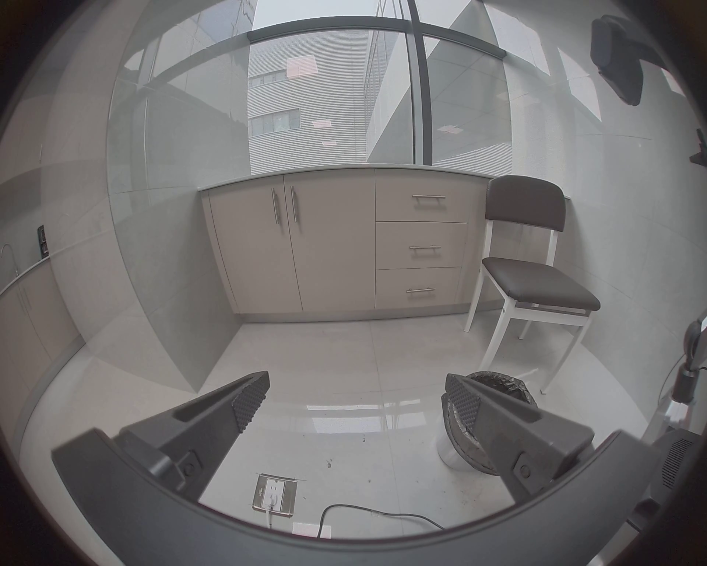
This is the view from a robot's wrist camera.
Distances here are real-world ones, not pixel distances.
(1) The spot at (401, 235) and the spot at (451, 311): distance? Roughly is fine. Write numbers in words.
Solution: sixty centimetres
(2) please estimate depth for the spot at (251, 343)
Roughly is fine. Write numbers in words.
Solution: ninety-one centimetres
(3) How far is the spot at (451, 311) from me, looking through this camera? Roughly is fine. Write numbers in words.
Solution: one hundred eight centimetres
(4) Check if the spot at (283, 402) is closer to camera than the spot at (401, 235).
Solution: yes
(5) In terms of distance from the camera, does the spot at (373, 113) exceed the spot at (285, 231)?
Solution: yes
